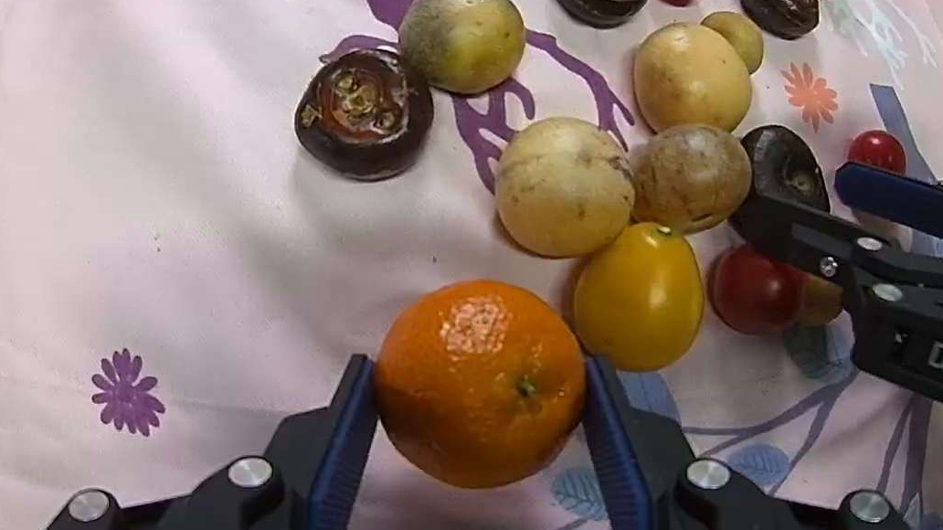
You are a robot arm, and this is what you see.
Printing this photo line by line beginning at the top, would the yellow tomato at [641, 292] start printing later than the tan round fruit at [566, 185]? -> Yes
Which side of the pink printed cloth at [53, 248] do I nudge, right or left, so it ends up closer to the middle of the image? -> Left
